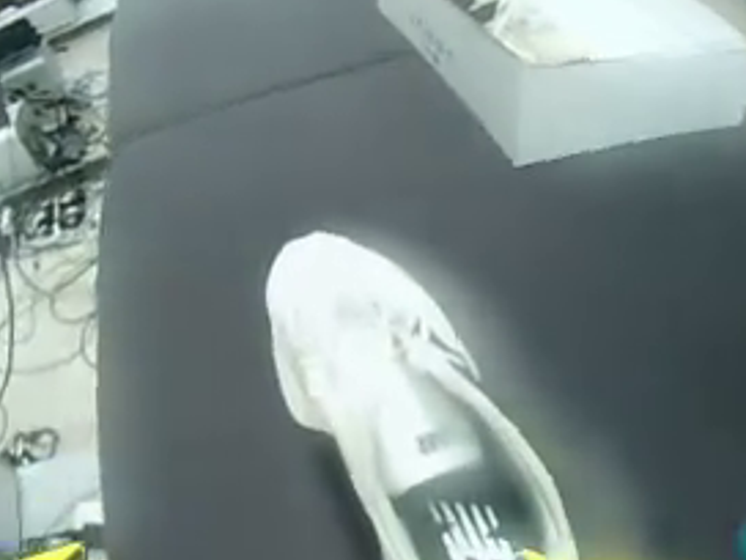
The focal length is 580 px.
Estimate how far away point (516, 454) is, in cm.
24.7
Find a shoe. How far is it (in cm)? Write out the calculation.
Location: (451, 481)
Edges: (349, 478), (494, 406)
Apparent span = sqrt((494 - 349)^2 + (478 - 406)^2) = 162 px
Physical span: about 7.5 cm
Depth = focal length * physical span / apparent span = 580 * 7.5 / 162 = 26.9 cm
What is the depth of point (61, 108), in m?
1.97
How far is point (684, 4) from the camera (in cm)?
44.9
